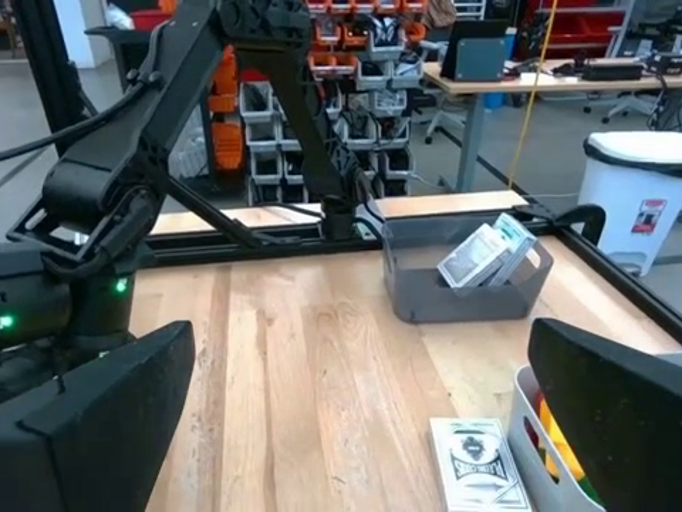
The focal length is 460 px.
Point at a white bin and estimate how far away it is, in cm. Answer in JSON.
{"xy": [647, 165], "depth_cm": 181.3}
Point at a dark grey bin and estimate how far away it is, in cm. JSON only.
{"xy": [419, 239], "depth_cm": 72.5}
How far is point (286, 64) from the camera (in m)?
0.482
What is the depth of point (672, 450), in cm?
6.8
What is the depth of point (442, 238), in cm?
72.2
